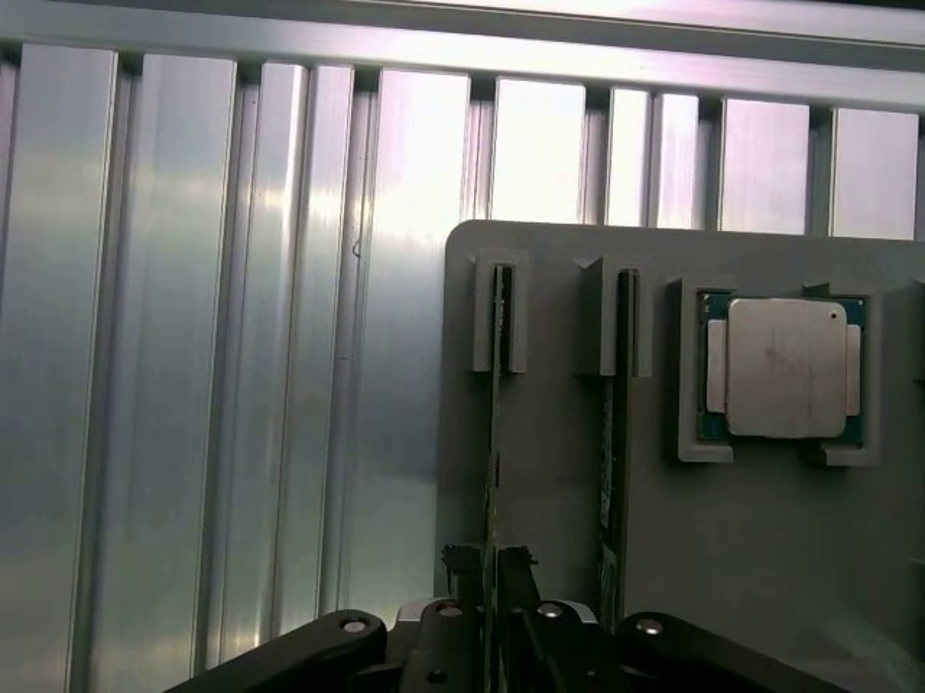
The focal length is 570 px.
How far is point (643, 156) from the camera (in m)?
0.196
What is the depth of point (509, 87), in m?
0.195
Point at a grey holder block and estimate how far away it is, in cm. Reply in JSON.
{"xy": [489, 259], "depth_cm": 16.7}
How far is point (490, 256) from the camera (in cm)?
16.7
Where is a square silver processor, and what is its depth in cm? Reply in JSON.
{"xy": [785, 342], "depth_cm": 17.4}
